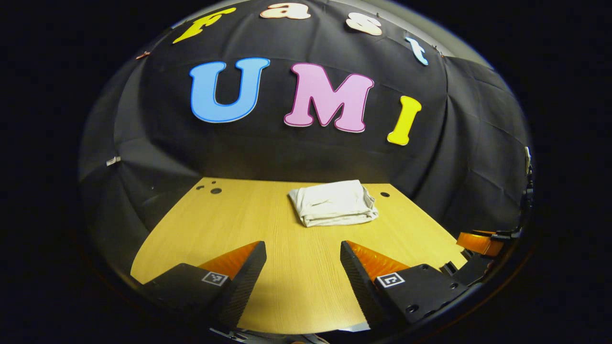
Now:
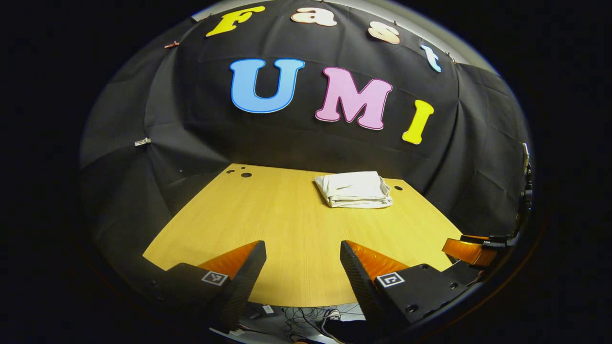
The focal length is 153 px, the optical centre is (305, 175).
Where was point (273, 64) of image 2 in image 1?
[234, 65]
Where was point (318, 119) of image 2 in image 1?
[288, 125]
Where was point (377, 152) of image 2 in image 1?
[358, 157]
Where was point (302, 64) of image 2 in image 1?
[267, 62]
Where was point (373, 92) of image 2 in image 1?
[351, 90]
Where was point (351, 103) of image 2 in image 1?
[326, 103]
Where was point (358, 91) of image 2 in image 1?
[334, 89]
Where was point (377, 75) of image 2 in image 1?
[355, 70]
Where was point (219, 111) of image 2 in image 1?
[182, 122]
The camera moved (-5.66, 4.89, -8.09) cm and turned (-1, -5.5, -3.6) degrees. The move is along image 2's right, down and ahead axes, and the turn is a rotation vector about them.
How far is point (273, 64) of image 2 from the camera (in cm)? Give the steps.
Same point in image 1: (234, 65)
Lens distortion: too large to triangulate
Estimated depth ≈ 48.3 cm
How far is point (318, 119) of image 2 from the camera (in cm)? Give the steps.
Same point in image 1: (288, 125)
Lens distortion: too large to triangulate
Estimated depth ≈ 64.3 cm
